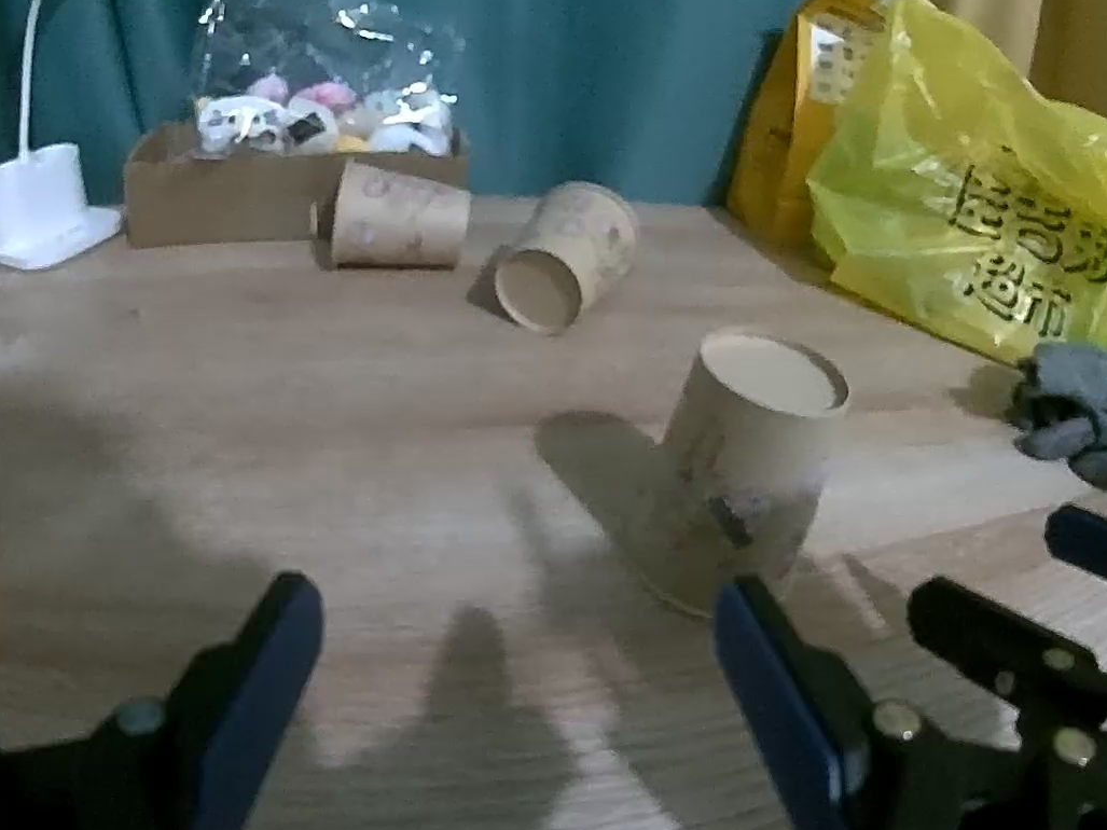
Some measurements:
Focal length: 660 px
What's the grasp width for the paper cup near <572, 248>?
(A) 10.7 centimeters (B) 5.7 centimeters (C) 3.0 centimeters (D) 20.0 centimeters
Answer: B
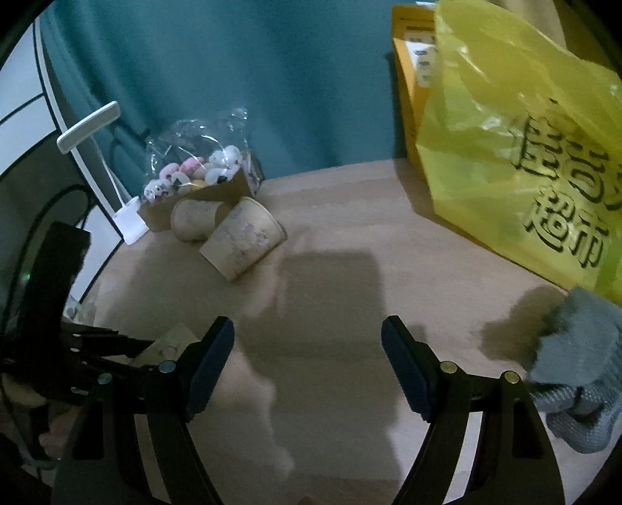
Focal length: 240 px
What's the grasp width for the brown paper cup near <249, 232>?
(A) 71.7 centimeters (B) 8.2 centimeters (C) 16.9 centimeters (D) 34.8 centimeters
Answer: B
